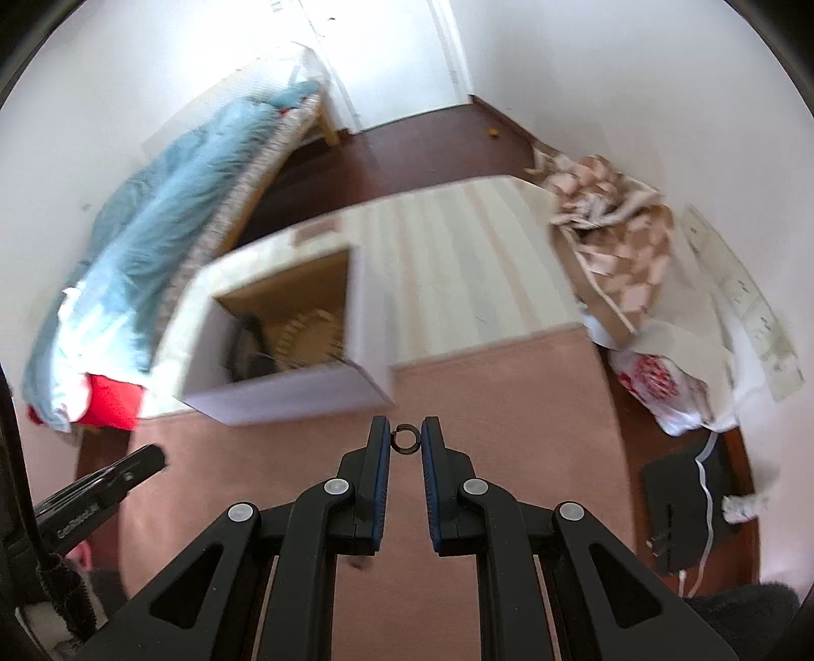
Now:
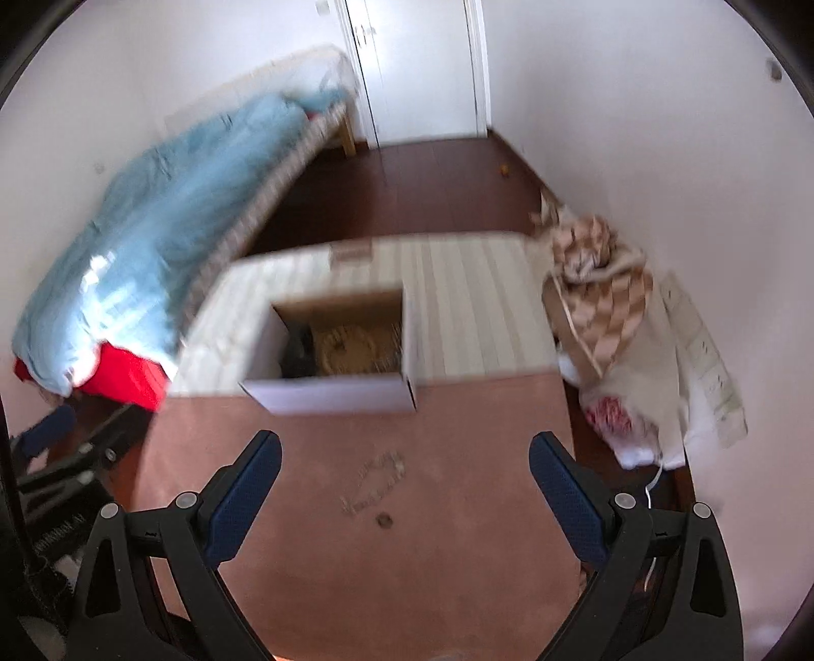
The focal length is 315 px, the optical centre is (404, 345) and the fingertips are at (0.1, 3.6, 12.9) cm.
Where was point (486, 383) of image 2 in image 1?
[486, 355]
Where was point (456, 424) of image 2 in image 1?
[449, 419]
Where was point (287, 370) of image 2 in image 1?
[242, 373]
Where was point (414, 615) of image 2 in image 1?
out of view
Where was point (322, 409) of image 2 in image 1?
[277, 415]
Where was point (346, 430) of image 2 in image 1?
[310, 439]
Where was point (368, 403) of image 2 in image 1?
[327, 401]
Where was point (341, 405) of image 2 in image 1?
[296, 407]
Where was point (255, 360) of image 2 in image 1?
[195, 366]
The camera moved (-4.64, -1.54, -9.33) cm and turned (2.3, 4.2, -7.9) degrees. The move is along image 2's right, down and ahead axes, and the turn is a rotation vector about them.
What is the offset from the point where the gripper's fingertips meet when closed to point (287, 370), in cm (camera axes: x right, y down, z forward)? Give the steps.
In image 1: (242, 373)
Lens distortion: too large to triangulate
Depth ≈ 34.3 cm
Right of the camera ≈ -13.4 cm
Down from the camera ≈ 2.8 cm
From the fingertips = (right, down, depth) − fingertips = (-13.4, 2.8, 34.3) − (0.1, 3.6, 12.9) = (-13.5, -0.8, 21.4) cm
Between the fingers? no
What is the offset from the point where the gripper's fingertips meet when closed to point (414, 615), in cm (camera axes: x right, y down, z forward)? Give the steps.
In image 1: out of view, so can't triangulate
Depth ≈ 20.7 cm
Right of the camera ≈ 0.9 cm
Down from the camera ≈ 24.6 cm
From the fingertips = (right, down, depth) − fingertips = (0.9, 24.6, 20.7) − (0.1, 3.6, 12.9) = (0.8, 21.0, 7.8) cm
Between the fingers? no
